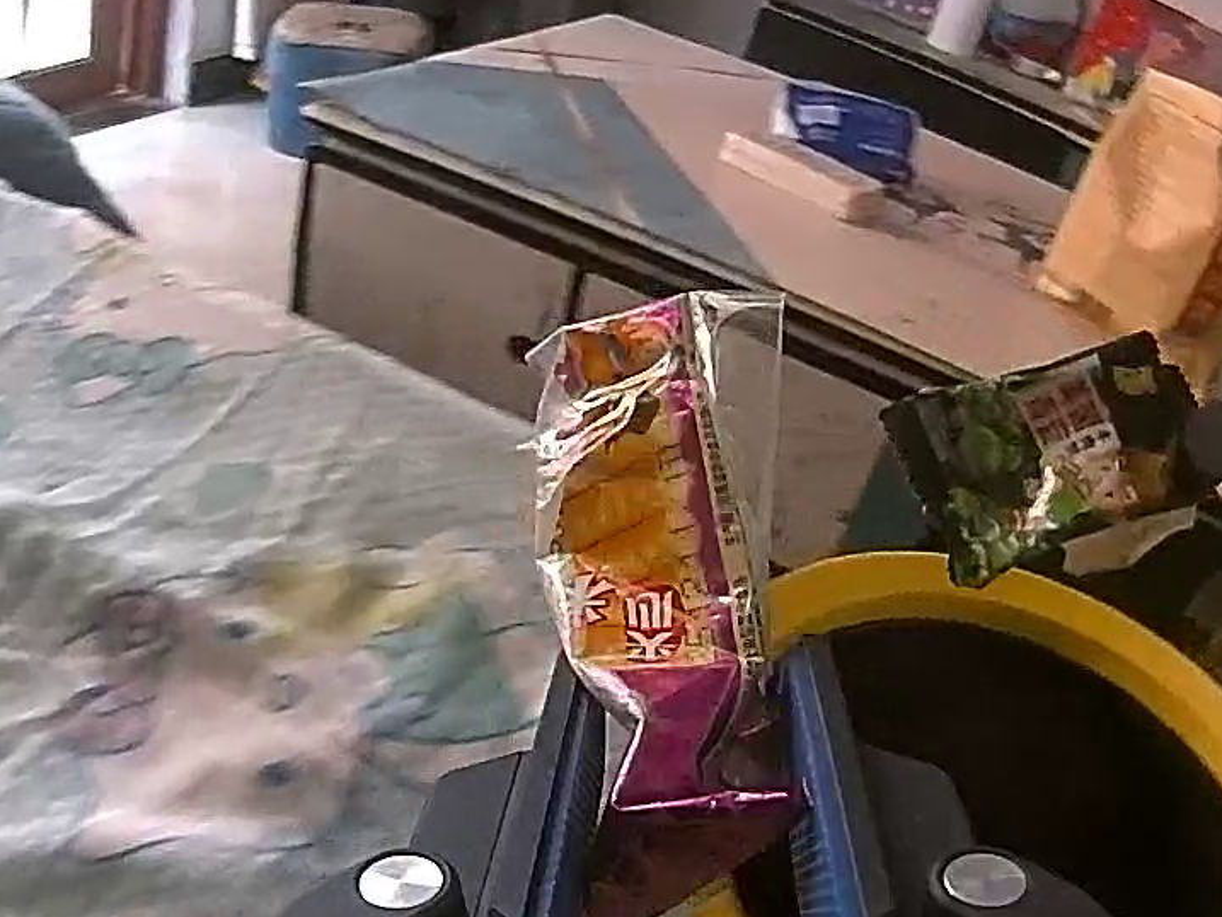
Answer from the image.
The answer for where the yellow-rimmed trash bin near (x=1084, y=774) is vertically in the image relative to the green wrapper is down.
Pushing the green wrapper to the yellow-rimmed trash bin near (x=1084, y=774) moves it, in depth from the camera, farther
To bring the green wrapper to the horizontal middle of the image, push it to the left.
